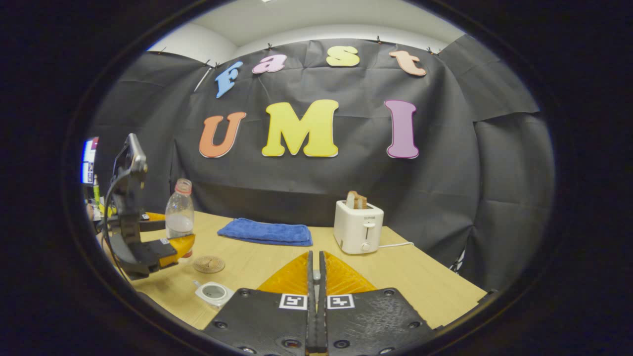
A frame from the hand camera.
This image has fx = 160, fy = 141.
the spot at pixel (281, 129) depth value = 670 mm.
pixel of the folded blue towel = (266, 231)
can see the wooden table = 1.
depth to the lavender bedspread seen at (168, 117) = No lavender bedspread in view.
